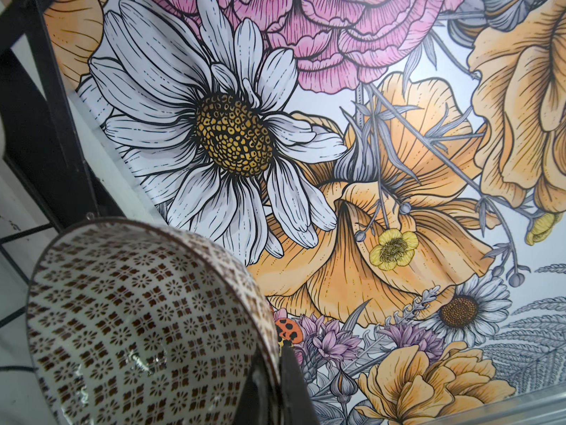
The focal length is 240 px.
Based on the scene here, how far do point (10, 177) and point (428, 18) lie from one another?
0.381 meters

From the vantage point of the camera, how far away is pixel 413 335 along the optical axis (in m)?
0.369

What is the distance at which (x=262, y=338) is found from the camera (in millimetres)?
74

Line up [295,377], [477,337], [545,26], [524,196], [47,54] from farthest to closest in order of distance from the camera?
[477,337]
[524,196]
[545,26]
[47,54]
[295,377]

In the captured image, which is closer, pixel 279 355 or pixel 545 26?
pixel 279 355

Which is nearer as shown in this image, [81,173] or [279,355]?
[279,355]

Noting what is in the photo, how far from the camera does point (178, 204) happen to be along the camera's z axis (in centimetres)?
32.1

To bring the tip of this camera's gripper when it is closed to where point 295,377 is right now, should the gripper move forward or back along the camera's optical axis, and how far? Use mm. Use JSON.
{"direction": "back", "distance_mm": 17}

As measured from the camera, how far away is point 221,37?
268mm

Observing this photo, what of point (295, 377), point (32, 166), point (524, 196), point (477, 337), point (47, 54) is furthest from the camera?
point (477, 337)

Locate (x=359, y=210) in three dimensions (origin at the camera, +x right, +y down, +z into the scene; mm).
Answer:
(100, -1, 317)

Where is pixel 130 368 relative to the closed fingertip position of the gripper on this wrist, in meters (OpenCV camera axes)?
(-0.084, 0.029, 0.038)

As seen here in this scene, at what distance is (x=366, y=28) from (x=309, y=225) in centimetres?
21.4

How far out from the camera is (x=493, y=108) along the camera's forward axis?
28.4cm

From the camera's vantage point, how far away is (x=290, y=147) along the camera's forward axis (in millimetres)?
297

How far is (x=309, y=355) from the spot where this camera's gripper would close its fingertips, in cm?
34.3

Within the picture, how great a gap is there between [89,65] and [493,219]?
0.527m

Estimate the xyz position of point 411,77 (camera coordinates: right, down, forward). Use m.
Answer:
(0.142, -0.139, 0.276)

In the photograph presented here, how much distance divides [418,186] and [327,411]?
15.72 inches

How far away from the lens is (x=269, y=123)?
29.0 centimetres

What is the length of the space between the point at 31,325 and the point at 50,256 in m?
0.035

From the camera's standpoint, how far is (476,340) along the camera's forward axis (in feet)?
1.208

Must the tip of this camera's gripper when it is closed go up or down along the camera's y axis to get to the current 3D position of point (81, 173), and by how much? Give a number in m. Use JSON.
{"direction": "up", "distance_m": 0.077}

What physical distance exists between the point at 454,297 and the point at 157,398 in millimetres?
390

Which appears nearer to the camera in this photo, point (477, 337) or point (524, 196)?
point (524, 196)

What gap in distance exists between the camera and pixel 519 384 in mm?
389

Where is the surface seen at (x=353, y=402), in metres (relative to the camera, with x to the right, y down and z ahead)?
(0.125, 0.318, 0.413)
